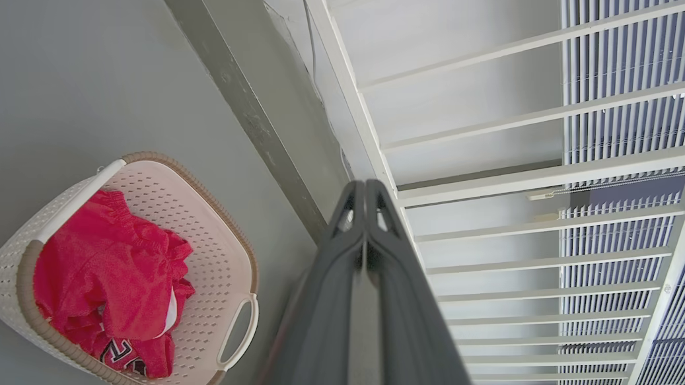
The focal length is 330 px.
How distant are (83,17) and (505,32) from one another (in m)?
0.941

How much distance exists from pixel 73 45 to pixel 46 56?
44 millimetres

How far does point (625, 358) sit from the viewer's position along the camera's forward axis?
122.6 cm

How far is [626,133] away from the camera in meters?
0.785

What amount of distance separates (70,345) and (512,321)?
140.4 cm

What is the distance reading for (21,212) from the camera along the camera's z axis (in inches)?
14.31

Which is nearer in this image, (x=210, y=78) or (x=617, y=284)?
(x=210, y=78)

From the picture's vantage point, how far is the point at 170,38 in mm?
594

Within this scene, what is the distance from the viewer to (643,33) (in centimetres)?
63.1

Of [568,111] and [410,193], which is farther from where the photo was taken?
[410,193]

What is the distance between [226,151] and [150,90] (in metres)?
0.189

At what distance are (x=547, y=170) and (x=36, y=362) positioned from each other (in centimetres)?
106.8

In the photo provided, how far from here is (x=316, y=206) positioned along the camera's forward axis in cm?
89.0

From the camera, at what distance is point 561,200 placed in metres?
0.999

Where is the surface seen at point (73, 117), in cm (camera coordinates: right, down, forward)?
(-36.4, -10.2, 42.9)

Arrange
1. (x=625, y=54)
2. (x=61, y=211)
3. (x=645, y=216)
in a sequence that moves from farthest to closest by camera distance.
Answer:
(x=645, y=216) > (x=625, y=54) > (x=61, y=211)

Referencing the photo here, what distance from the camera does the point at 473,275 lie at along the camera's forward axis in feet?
4.161

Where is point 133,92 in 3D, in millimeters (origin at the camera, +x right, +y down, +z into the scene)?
(-338, -162, 513)

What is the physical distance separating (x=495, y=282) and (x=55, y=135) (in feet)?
4.502

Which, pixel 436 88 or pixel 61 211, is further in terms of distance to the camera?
pixel 436 88

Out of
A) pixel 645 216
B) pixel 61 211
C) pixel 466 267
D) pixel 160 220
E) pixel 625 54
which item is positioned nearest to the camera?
pixel 61 211

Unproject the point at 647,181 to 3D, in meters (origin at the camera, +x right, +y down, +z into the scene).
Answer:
(0.879, -0.028, 0.878)

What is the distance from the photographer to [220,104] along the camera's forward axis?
0.696 metres
